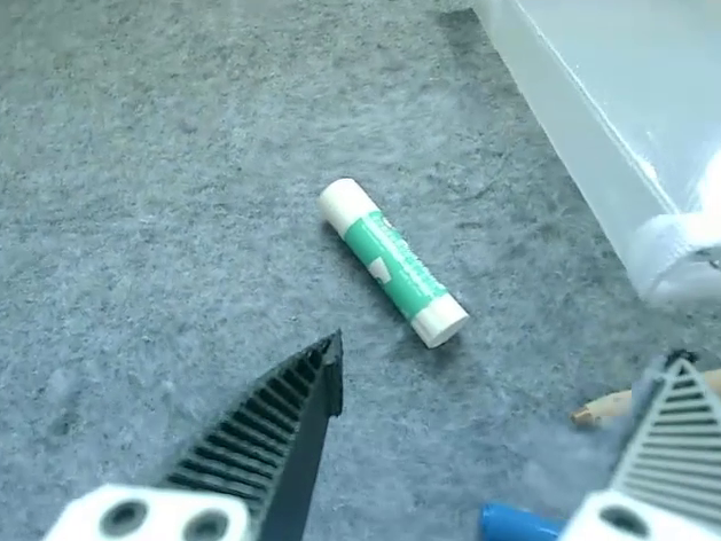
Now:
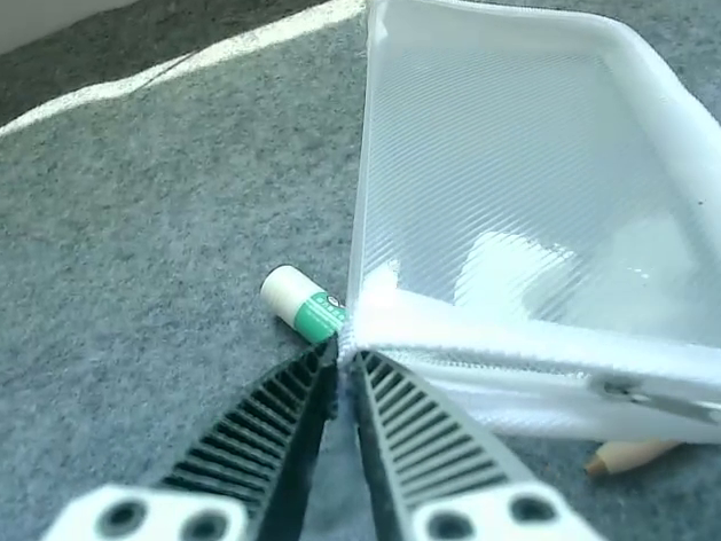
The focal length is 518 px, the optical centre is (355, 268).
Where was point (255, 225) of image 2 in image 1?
[319, 132]
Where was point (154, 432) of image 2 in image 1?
[192, 300]
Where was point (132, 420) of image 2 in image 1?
[173, 284]
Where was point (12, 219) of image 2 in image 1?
[76, 61]
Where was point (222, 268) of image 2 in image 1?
[281, 165]
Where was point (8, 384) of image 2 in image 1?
[56, 224]
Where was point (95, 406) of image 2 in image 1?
[139, 264]
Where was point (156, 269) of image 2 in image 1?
[215, 150]
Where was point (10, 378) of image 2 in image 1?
[58, 219]
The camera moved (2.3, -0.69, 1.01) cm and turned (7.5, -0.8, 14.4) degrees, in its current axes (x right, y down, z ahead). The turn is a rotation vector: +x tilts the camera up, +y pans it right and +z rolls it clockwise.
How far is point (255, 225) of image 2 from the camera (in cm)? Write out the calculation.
In image 1: (319, 132)
Lens distortion: small
Corrected for the turn = (319, 132) rotated by (-7.5, 0.8, -14.4) degrees = (303, 214)
Shift in x = 303 − 255 = 48 px
Pixels from centre = 303 − 355 = -52 px
Depth = (focal length × move right − pixels from centre × move ahead) / shift = (518 × 2.3 − (-52) × 1.01) / 48 = (1191.4 − (-52.52)) / 48 = 1243.92 / 48 = 25.9 cm
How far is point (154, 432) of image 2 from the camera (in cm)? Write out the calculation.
In image 1: (192, 300)
Lens distortion: small
Corrected for the turn = (192, 300) rotated by (-7.5, 0.8, -14.4) degrees = (218, 408)
Shift in x = 218 − 154 = 64 px
Pixels from centre = 218 − 355 = -137 px
Depth = (focal length × move right − pixels from centre × move ahead) / shift = (518 × 2.3 − (-137) × 1.01) / 64 = (1191.4 − (-138.37)) / 64 = 1329.77 / 64 = 20.8 cm
